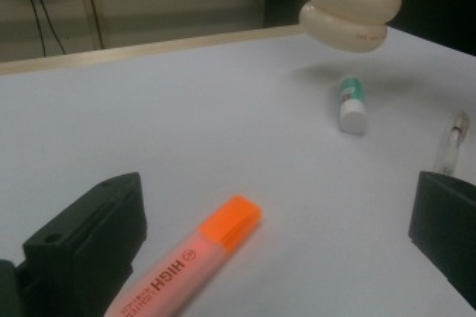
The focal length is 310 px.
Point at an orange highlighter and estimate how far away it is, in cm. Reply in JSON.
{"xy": [142, 307], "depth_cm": 14.7}
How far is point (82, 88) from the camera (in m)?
0.327
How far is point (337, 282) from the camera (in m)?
0.181
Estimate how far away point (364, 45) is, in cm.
33.9
